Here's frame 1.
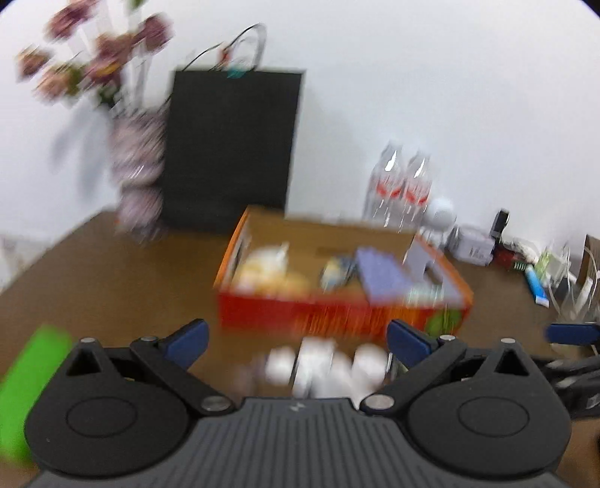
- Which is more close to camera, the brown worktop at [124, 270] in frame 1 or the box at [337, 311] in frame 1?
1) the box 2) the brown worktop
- 1)
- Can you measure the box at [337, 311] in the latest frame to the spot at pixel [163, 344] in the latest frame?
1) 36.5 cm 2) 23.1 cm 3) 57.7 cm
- 2)
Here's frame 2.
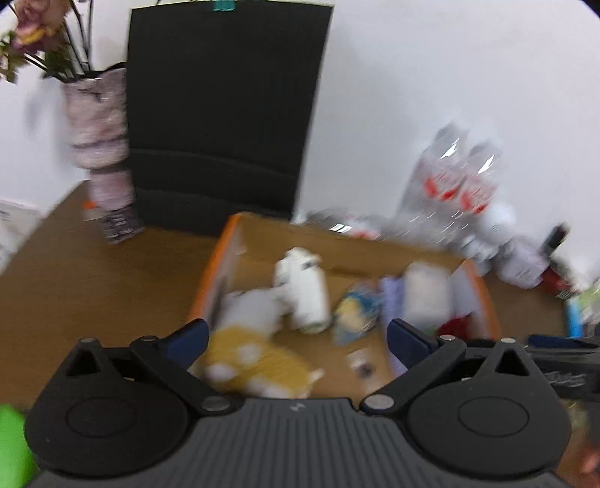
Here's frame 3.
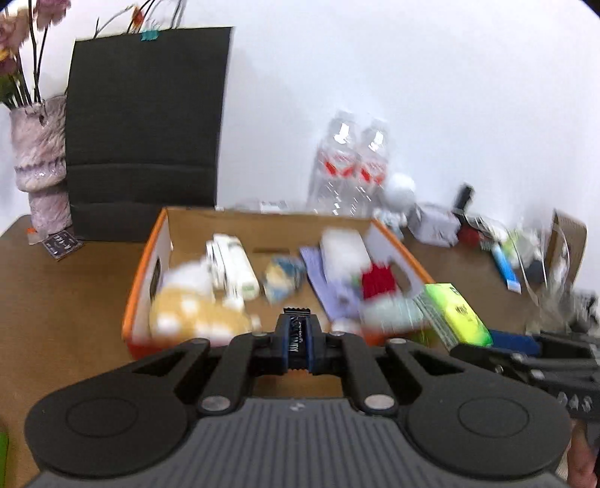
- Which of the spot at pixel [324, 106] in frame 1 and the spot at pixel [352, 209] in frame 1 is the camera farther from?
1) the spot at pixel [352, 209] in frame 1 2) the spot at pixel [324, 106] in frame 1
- 1)
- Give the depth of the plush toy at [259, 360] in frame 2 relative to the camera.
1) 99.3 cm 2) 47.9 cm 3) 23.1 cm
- 3)
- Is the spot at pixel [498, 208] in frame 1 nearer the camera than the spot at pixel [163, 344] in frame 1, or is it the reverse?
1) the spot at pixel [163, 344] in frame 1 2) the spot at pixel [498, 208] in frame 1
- 1)
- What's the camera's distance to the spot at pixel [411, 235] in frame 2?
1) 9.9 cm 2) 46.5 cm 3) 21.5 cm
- 2)
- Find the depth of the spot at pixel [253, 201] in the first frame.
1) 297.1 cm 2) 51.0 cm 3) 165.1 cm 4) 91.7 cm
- 2)
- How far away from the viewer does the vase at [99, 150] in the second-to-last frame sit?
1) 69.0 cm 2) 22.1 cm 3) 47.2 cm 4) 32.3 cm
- 4)
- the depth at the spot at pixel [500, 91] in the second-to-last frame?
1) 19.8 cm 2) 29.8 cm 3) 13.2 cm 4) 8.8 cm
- 2)
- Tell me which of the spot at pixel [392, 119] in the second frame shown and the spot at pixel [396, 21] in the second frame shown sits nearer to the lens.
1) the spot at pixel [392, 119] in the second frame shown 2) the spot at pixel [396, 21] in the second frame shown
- 2)
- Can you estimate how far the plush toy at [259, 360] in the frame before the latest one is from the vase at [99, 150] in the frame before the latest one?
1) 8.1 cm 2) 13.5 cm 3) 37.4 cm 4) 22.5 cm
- 3)
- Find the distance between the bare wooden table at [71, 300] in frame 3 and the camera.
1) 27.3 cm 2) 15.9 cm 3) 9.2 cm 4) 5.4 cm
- 1)
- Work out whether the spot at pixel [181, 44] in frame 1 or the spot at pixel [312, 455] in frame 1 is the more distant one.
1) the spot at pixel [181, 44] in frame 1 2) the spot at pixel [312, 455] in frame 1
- 1)
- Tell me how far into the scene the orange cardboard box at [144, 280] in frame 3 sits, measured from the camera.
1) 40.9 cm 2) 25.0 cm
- 2)
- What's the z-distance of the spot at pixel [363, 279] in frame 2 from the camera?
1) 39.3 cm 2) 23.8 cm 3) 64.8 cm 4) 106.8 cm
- 1)
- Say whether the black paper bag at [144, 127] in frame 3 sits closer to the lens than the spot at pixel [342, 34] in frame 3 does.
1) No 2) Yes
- 2)
